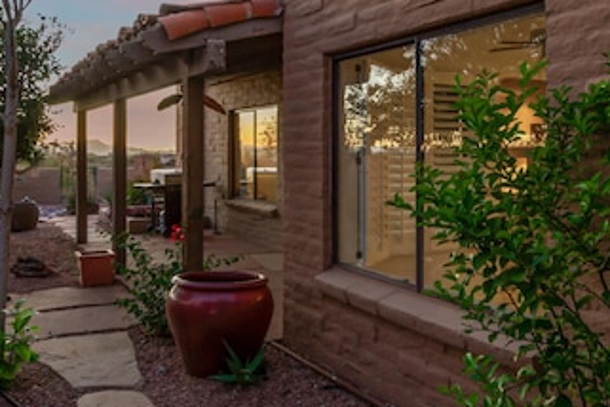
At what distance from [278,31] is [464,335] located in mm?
2774

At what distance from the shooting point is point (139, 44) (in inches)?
181

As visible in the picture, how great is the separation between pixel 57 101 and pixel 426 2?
7.48 meters

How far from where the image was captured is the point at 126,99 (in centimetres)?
724

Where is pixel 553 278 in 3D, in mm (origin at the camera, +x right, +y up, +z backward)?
(781, -237, -2100)

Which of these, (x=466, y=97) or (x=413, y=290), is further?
(x=413, y=290)

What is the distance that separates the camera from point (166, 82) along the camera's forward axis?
232 inches

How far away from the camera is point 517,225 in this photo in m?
2.14

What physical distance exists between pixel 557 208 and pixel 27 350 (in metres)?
3.31

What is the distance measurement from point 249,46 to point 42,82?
6.04 m

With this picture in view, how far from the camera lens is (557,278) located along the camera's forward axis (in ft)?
6.91

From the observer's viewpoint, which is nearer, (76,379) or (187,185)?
(76,379)

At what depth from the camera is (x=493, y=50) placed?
3448mm

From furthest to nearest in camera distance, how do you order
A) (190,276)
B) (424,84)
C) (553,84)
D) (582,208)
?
1. (190,276)
2. (424,84)
3. (553,84)
4. (582,208)

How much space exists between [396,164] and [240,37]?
1530 mm

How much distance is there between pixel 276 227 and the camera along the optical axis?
8657mm

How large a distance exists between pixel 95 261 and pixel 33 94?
13.3 feet

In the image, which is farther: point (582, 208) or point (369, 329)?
point (369, 329)

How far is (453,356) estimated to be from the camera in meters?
3.36

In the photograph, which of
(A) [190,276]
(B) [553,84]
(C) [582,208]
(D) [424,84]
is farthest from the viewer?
(A) [190,276]

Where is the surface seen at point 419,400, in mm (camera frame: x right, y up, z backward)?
(617, -1076, -3596)

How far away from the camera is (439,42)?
11.9 feet

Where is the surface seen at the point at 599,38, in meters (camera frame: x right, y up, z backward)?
(1.17, 0.66, -2.67)
